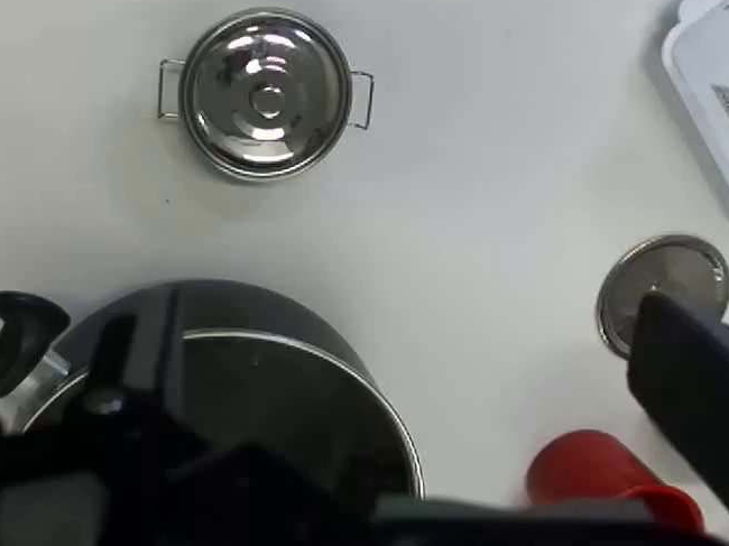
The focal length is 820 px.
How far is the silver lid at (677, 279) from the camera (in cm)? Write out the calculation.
Real size ≈ 10.1 cm
Edges: (597, 316), (725, 259)
Size in pixels = √((725 − 597)² + (316 − 259)²) = 140 px
Distance from the camera = focal length × real size / size in pixels = 820 × 10.1 / 140 = 59.2 cm
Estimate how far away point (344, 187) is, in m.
0.553
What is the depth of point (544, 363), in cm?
60.4
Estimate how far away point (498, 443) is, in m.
0.620
